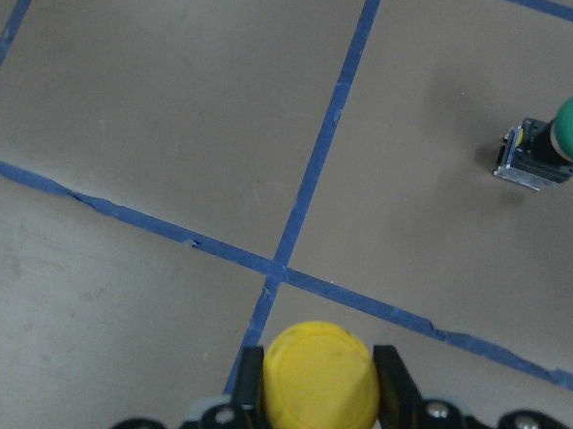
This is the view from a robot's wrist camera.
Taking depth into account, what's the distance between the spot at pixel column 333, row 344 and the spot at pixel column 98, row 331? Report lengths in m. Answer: It's about 0.209 meters.
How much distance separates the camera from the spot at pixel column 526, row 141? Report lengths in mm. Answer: Roughly 262 millimeters.
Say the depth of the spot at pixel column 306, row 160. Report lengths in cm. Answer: About 30.3 centimeters from the camera.
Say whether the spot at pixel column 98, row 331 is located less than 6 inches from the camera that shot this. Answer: Nope
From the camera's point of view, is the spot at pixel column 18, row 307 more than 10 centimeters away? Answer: Yep
